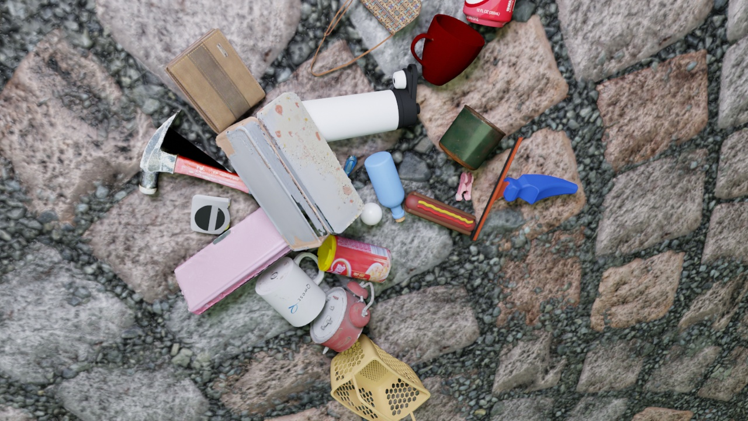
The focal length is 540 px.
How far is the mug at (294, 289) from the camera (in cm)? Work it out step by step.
Endpoints: (269, 265), (320, 312)
Actual size ≈ 12.4 cm
Size in the image = √((320 - 269)² + (312 - 265)²) = 69 px
Distance = focal length × actual size / size in the image = 540 × 12.4 / 69 = 97.0 cm
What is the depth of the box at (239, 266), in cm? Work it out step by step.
Endpoints: (182, 294), (276, 228)
Actual size ≈ 19.7 cm
Size in the image = √((276 - 182)² + (294 - 228)²) = 115 px
Distance = focal length × actual size / size in the image = 540 × 19.7 / 115 = 92.5 cm
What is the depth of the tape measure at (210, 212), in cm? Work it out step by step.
Endpoints: (210, 196), (210, 234)
Actual size ≈ 6.3 cm
Size in the image = 234 - 196 = 38 px
Distance = focal length × actual size / size in the image = 540 × 6.3 / 38 = 89.5 cm
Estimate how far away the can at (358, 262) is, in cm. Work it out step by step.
Endpoints: (318, 250), (390, 268)
Actual size ≈ 13.6 cm
Size in the image = √((390 - 318)² + (268 - 250)²) = 74 px
Distance = focal length × actual size / size in the image = 540 × 13.6 / 74 = 99.2 cm
